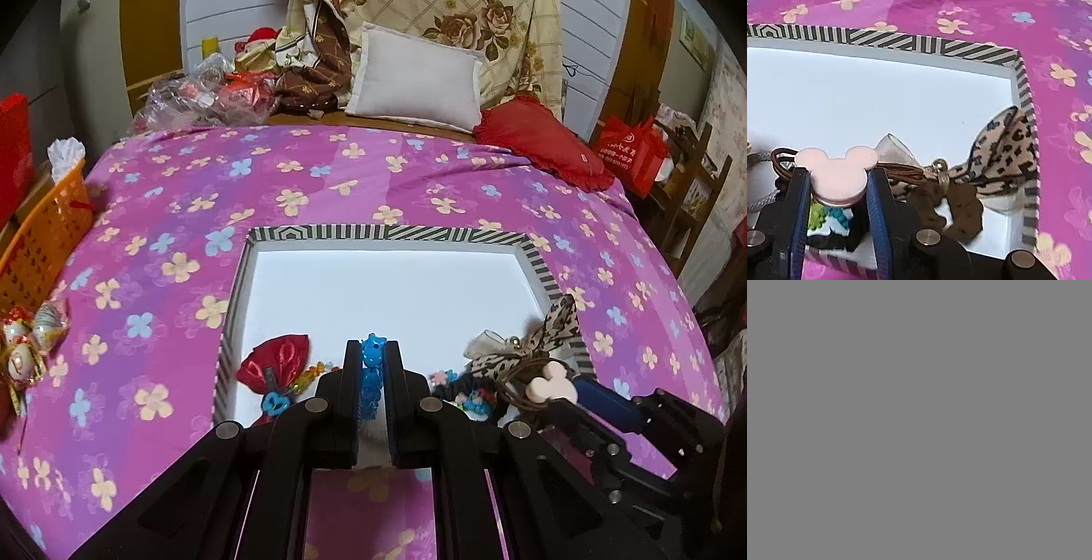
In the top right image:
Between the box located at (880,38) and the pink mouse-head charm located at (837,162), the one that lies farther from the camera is the box.
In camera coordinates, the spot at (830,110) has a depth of 27.9 cm.
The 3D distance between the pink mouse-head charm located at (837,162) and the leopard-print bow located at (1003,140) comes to 12.3 cm.
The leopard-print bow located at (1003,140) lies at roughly 21.1 cm from the camera.
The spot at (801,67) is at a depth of 31.6 cm.
